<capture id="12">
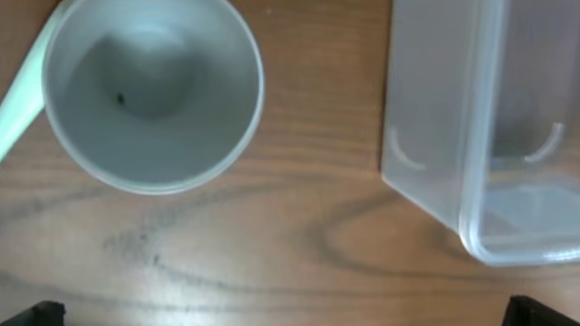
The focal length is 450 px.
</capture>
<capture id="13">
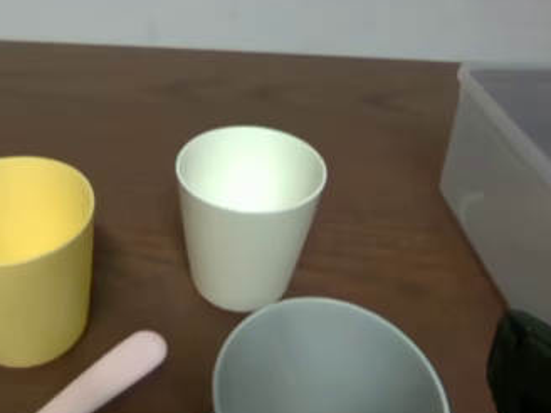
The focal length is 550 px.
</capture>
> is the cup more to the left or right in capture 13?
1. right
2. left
2. left
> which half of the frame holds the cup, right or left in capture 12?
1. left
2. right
1. left
